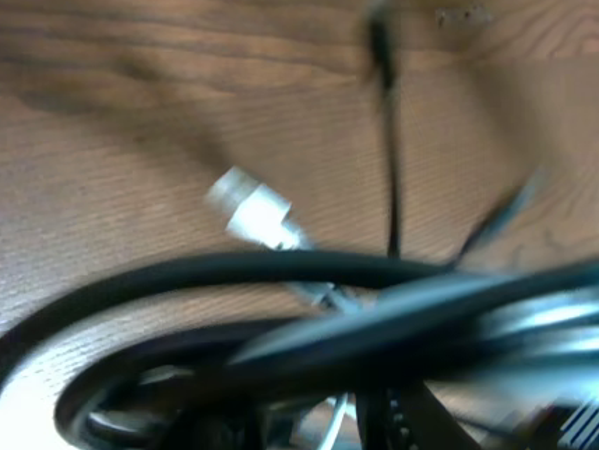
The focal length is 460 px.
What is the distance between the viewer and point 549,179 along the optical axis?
19.09 inches

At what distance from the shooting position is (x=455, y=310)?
0.272 ft

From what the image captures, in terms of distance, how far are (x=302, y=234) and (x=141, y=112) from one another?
0.402ft

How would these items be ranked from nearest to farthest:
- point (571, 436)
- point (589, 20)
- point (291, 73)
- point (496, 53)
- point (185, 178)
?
point (185, 178), point (291, 73), point (496, 53), point (571, 436), point (589, 20)

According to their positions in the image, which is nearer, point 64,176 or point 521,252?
point 64,176

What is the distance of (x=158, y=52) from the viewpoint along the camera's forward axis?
24.0cm

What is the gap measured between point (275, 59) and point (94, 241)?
0.151 metres

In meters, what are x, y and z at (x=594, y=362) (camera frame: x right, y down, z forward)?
(0.054, 0.025, 0.081)

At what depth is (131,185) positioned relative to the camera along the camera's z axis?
23.6 centimetres

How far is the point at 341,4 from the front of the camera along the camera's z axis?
1.011 feet

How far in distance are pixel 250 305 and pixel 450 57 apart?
0.267m

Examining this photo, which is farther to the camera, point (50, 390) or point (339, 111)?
point (339, 111)

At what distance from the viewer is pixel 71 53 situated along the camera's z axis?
0.216m

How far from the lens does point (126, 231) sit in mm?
235

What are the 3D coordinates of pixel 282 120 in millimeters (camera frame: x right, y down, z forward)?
(-10, -66, 286)

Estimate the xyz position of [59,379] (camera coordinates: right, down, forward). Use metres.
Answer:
(-0.115, 0.074, 0.221)

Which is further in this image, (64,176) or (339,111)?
(339,111)

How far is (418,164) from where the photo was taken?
1.182ft

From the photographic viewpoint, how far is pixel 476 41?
0.399m

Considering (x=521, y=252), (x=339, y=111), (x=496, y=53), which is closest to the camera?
(x=339, y=111)

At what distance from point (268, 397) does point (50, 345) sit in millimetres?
177

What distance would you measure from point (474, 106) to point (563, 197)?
0.194 meters
